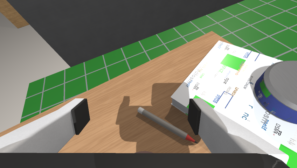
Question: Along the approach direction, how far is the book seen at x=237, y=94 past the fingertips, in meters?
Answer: 0.082m

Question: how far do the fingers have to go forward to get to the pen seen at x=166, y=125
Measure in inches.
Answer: 3.0in

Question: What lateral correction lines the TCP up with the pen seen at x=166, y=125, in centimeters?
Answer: 3.7cm to the right

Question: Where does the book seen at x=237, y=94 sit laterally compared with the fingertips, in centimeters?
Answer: 14.6cm to the right

